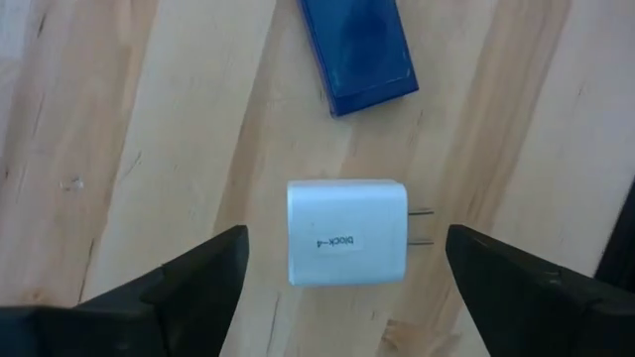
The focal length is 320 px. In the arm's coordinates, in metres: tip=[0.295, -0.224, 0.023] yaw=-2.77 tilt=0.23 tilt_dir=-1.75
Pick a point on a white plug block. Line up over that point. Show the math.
White plug block: pixel (346, 230)
Spot straight below the gripper: (347, 233)
Error right in the picture ≈ -0.001 m
Error up in the picture ≈ 0.001 m
Picture right, in the arm's axes = (cos(yaw), sin(yaw)) = (cos(-2.77), sin(-2.77)) = (-0.932, -0.363)
Picture up, in the arm's axes = (-sin(yaw), cos(yaw)) = (0.363, -0.932)
Move = error right * picture right + error up * picture up = -0.001 * (-0.932, -0.363) + 0.001 * (0.363, -0.932) = (0.001, -0.001) m
New position = tip + move = (0.295, -0.224) + (0.001, -0.001) = (0.296, -0.225) m
Distance to move = sqrt(0.001^2 + (-0.001)^2) = 0.001 m
Lined up before moving (within 0.02 m)? 0.001 < 0.02, so yes
